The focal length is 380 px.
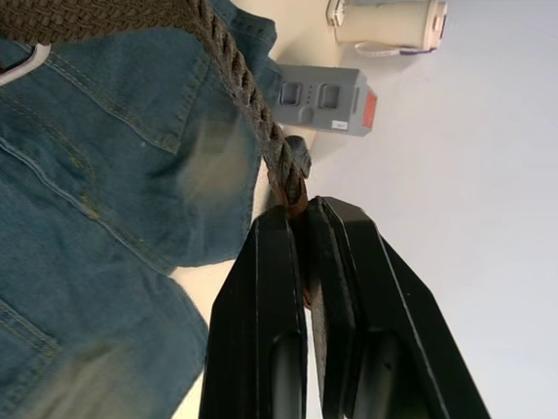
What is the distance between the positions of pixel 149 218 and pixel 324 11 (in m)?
0.573

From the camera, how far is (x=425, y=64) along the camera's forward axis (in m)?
0.738

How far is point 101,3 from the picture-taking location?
12.9 centimetres

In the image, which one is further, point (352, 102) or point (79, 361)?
point (352, 102)

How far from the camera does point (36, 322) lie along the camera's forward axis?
0.802 feet

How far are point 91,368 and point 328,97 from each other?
1.156 feet

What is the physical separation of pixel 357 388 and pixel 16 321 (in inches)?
9.68

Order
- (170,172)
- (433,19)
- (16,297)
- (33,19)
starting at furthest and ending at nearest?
(433,19), (170,172), (16,297), (33,19)

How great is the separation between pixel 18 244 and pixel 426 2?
2.275 feet

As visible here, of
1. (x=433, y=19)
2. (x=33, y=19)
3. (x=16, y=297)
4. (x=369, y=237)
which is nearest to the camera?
(x=369, y=237)

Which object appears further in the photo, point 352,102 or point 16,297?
point 352,102

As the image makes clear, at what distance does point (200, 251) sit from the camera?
0.375 m

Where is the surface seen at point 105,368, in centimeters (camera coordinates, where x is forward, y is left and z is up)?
(31.4, 14.3, -13.1)

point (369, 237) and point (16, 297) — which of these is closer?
point (369, 237)

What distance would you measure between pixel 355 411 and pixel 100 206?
244mm

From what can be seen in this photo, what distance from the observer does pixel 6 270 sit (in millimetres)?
219

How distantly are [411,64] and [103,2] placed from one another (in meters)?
0.731

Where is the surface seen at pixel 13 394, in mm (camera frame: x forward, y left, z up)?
(242, 170, -118)

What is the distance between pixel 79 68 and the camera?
23.5 cm

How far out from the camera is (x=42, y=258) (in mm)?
237

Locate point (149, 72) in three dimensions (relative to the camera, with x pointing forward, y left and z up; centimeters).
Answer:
(28.5, 9.8, 10.4)

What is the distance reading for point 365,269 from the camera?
0.216 ft

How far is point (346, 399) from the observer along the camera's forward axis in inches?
2.63
